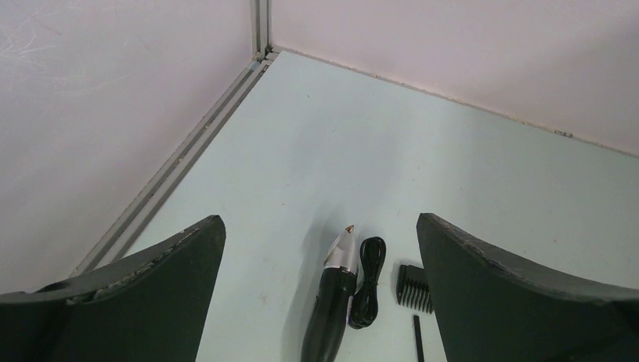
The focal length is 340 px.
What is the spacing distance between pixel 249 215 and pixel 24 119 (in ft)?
0.804

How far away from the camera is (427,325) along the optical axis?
381 mm

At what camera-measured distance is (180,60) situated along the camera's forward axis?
1.623 feet

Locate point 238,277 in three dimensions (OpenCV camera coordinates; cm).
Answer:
(-9.4, 11.2, 39.1)

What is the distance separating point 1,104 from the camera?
289mm

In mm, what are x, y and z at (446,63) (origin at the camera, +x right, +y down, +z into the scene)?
(233, -216, 612)

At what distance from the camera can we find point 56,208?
373 mm

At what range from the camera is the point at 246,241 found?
0.419m

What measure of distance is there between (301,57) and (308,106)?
13.7cm

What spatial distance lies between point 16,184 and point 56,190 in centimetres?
4.4

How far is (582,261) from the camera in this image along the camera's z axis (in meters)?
0.455

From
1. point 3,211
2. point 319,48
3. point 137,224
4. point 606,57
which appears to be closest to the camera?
point 3,211

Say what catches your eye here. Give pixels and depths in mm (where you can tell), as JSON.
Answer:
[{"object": "coiled black cable", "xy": [367, 282]}, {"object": "small black comb attachment", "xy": [414, 287], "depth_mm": 398}, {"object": "thin brush", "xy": [416, 342], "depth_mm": 368}]

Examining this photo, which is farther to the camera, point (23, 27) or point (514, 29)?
point (514, 29)

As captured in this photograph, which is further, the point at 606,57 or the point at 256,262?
the point at 606,57

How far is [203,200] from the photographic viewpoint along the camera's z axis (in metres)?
0.448

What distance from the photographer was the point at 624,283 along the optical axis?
1.451ft

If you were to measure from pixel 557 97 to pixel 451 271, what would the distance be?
637mm
